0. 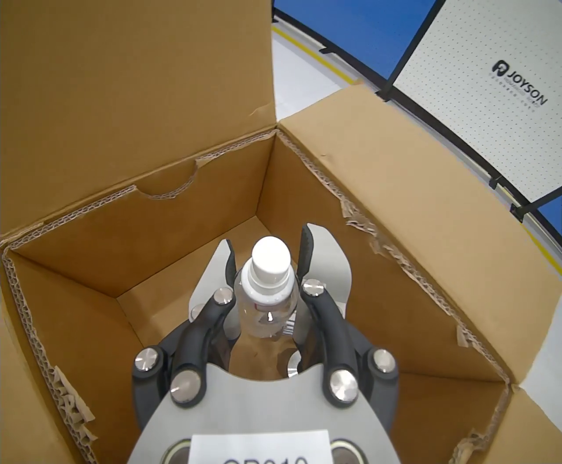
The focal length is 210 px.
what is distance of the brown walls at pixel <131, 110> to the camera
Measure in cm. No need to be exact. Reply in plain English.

Roughly 12 cm.

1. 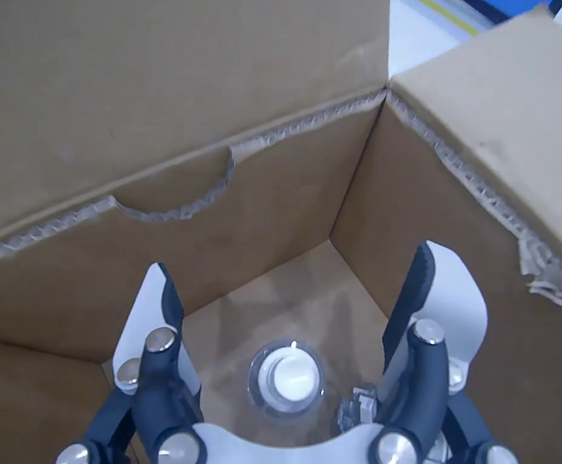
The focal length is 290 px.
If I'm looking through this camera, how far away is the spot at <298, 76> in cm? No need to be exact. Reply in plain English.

That's 12 cm.

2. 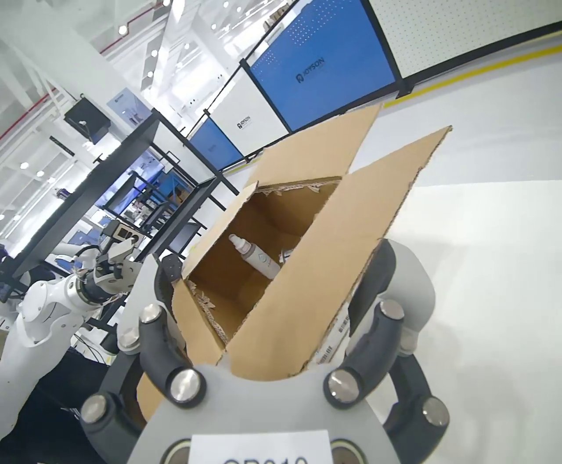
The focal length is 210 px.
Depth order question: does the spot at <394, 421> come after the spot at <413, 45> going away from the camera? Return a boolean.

false

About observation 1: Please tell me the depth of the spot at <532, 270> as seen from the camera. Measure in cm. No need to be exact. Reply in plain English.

That's 12 cm.

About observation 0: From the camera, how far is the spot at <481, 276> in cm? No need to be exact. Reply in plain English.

17 cm.

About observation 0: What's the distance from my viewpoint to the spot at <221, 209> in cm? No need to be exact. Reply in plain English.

Approximately 25 cm.

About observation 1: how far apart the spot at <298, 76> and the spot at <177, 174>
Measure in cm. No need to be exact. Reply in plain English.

It's about 7 cm.

